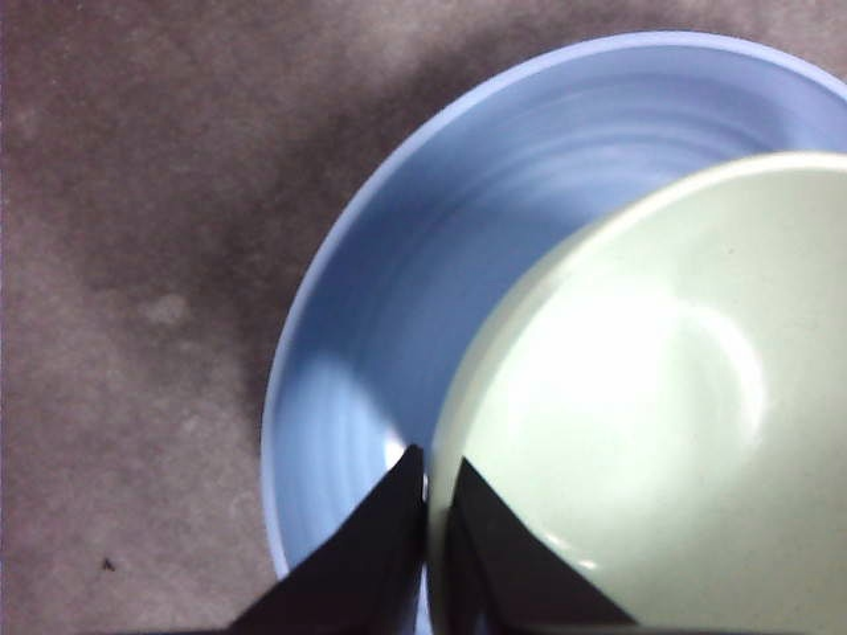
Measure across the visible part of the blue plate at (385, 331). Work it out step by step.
True span: about 15.4 cm
Edges: (264, 416), (759, 45)
Span in the image = sqrt((759 - 264)^2 + (416 - 45)^2) = 619 px
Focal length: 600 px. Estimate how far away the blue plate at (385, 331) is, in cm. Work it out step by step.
Depth = focal length * true span / span in the image = 600 * 15.4 / 619 = 14.9 cm
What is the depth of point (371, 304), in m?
0.15
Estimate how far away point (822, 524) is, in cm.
16.2
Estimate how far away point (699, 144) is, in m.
0.17
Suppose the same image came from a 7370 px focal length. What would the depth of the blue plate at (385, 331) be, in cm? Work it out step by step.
Depth = focal length * true span / span in the image = 7370 * 15.4 / 619 = 183.4 cm
